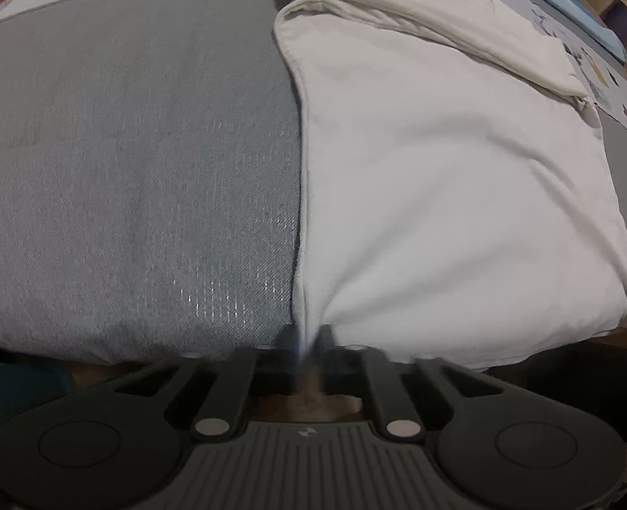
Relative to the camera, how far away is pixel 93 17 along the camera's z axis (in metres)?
0.20

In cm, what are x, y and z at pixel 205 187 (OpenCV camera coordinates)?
(-6.6, -4.1, 18.9)

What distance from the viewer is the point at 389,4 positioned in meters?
0.27

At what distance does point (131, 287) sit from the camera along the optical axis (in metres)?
0.17

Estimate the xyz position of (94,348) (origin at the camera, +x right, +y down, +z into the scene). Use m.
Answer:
(-0.128, 0.055, 0.154)

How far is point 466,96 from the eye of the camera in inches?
9.83

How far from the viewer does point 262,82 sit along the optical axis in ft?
0.71

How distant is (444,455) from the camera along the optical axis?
5.0 cm

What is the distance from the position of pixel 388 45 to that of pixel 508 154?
150 millimetres

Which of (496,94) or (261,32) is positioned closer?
(261,32)

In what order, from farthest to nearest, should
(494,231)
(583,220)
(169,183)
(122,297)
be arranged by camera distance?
(583,220) > (494,231) > (169,183) > (122,297)

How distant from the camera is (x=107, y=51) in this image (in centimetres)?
19.5

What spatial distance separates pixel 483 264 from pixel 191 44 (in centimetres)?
28.2

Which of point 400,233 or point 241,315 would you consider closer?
point 241,315

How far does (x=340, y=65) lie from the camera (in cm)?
22.5

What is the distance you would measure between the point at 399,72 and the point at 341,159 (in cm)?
11.4

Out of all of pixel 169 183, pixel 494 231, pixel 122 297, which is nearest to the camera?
pixel 122 297

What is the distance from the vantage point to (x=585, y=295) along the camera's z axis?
0.23 metres

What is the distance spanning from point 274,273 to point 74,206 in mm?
139

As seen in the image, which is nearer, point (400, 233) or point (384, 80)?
point (400, 233)

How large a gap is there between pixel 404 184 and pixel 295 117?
0.09m

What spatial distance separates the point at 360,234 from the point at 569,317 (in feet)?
0.71

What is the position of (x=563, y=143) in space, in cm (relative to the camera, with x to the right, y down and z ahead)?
(30.6, -13.6, 29.5)
